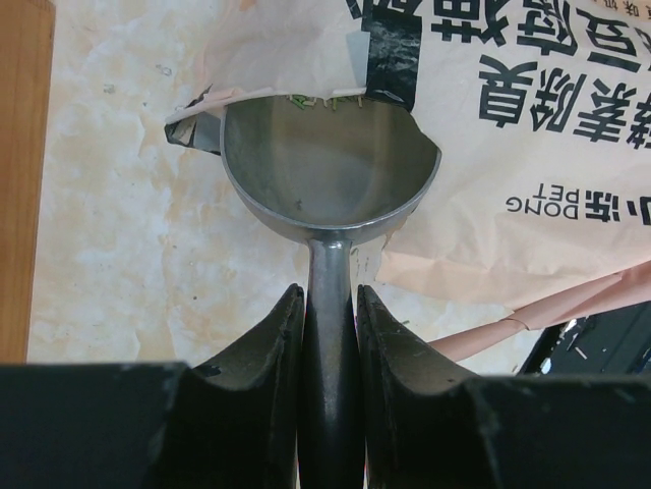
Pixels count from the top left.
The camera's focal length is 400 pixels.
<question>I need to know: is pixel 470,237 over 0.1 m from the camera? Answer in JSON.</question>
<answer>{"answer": true}</answer>
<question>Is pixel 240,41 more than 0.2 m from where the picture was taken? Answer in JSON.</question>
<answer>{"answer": false}</answer>
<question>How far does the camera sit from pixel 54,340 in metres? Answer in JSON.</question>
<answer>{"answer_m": 0.282}</answer>
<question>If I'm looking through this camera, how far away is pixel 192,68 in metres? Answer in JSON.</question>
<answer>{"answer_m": 0.252}</answer>
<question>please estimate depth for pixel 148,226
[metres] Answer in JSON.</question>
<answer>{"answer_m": 0.269}</answer>
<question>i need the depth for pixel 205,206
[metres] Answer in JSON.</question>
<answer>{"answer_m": 0.267}</answer>
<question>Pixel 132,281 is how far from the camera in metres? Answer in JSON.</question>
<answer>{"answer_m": 0.275}</answer>
